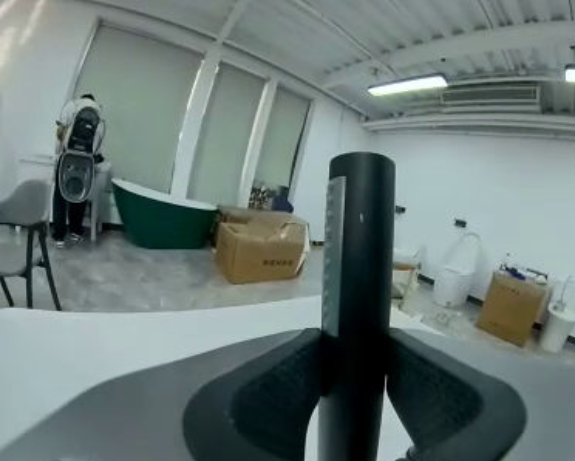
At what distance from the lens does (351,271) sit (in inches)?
4.14

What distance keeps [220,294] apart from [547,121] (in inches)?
161.98

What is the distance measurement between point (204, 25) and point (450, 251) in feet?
15.980

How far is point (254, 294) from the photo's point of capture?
7.538 ft

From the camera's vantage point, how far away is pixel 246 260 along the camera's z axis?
7.843 feet

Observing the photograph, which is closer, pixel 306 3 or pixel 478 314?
pixel 306 3

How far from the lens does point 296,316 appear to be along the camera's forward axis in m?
0.981

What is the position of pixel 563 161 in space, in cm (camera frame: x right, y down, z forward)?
(345.8, -85.4, 162.8)

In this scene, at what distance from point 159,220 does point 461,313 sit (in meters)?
3.798

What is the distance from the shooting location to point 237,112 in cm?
351.3

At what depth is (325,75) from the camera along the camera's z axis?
3471 mm

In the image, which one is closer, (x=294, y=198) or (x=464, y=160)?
(x=464, y=160)

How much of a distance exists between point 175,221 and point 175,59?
231.6 cm

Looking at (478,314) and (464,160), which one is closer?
(478,314)

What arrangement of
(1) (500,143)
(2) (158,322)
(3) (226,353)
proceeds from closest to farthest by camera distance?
(3) (226,353) < (2) (158,322) < (1) (500,143)

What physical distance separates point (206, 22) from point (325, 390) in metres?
3.945

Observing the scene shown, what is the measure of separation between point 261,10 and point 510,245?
4459 millimetres

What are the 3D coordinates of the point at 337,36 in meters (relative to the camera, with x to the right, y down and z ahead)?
(0.491, -2.409, 2.345)

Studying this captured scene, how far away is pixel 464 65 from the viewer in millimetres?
1906

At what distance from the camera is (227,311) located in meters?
0.878

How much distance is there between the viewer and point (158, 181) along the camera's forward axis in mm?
3336

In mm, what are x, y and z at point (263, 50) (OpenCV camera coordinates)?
(-490, -2631, 3018)

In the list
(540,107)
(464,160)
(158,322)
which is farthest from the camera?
(464,160)
